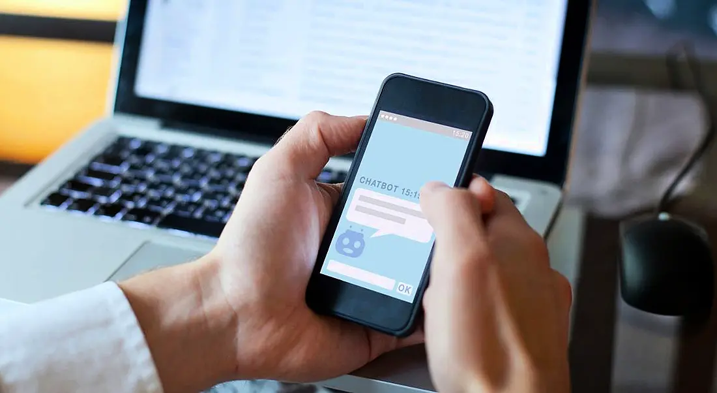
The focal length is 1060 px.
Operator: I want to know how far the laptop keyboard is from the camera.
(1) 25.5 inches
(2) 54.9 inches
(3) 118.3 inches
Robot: 1
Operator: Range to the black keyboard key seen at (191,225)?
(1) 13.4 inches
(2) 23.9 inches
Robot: 2
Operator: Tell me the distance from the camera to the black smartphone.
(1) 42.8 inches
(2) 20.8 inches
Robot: 2
